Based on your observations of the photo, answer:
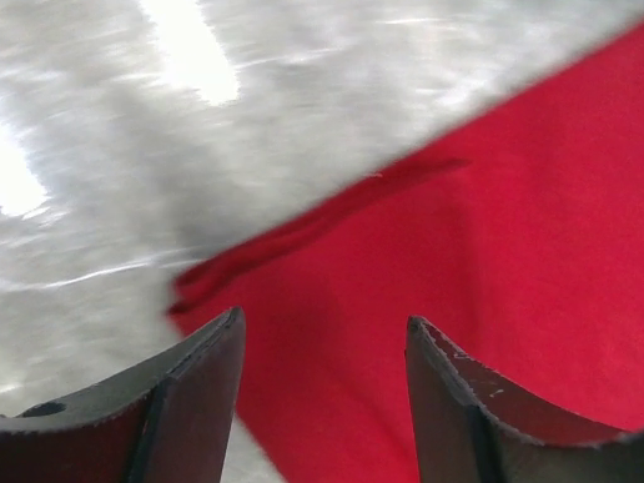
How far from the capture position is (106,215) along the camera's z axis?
17.9cm

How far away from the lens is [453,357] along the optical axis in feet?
0.347

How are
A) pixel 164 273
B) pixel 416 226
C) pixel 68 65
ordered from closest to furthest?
pixel 68 65
pixel 164 273
pixel 416 226

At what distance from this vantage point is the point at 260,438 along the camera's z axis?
0.739 feet

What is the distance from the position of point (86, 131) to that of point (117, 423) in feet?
0.426

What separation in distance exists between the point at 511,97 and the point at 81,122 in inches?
7.01

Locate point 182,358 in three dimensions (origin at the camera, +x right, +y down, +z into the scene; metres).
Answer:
(-0.029, 0.025, 0.103)

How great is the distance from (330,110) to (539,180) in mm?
116

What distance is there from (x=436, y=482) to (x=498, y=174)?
16.8 centimetres

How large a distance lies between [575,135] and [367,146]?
0.374ft

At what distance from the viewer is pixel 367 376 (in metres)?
0.233

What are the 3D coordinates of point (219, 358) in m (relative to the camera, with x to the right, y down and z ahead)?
(-0.025, 0.028, 0.118)

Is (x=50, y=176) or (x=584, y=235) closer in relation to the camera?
(x=50, y=176)

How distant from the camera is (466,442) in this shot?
74mm

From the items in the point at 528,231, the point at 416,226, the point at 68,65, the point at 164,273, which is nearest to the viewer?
the point at 68,65

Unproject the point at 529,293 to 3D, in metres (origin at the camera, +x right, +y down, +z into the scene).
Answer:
(0.111, 0.028, 0.255)

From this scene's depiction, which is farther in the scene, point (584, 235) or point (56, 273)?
point (584, 235)

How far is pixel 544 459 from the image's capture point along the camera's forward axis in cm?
4.5

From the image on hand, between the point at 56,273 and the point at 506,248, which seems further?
the point at 506,248

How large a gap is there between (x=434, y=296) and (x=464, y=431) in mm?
165

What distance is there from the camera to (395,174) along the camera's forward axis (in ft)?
0.700

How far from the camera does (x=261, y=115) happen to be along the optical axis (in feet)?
0.616

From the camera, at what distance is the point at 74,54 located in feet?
0.535
